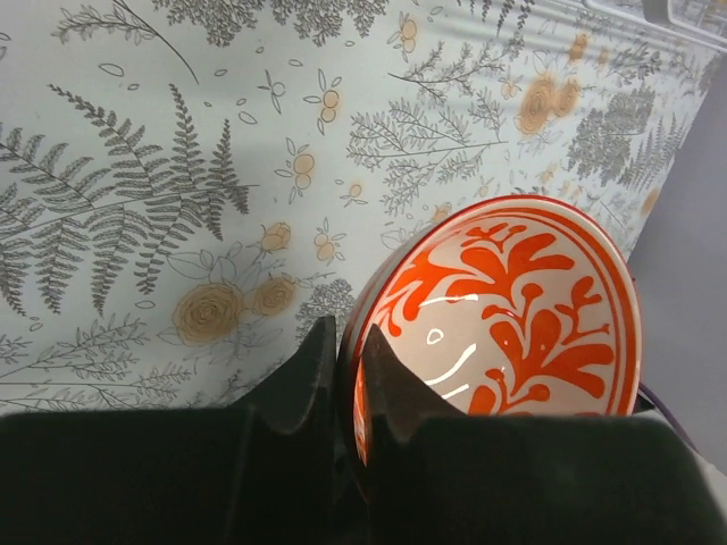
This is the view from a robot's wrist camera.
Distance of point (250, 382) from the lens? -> In this image, the depth of point (250, 382) is roughly 29.4 centimetres.
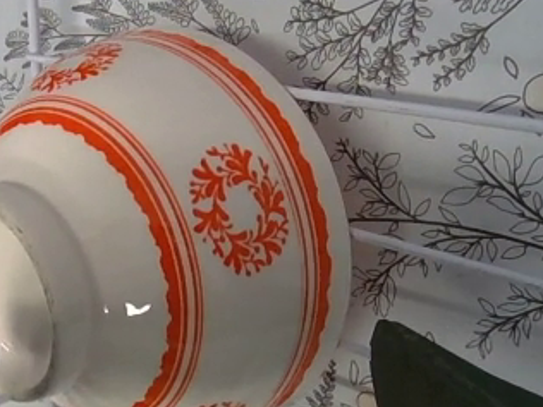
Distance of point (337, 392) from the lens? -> In this image, the depth of point (337, 392) is roughly 19.6 centimetres.
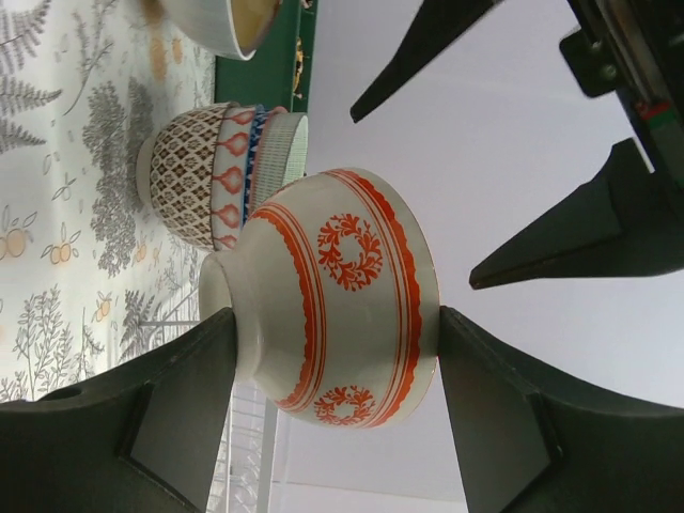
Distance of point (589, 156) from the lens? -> In this image, the depth of point (589, 156) is roughly 69.6 centimetres.
